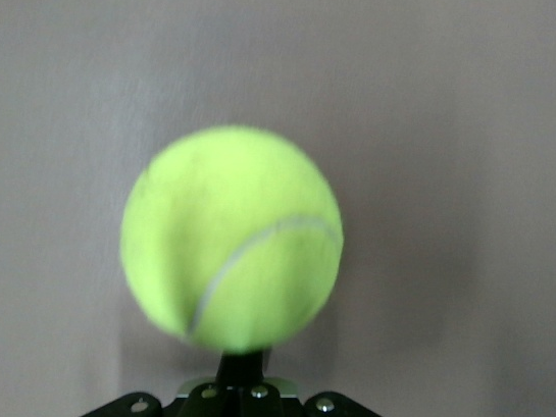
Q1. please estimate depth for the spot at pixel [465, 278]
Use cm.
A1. about 13.5 cm

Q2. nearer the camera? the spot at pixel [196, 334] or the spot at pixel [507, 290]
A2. the spot at pixel [196, 334]

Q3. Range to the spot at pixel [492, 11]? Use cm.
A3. about 12.5 cm

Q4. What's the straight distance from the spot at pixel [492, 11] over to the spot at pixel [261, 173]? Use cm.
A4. about 8.9 cm

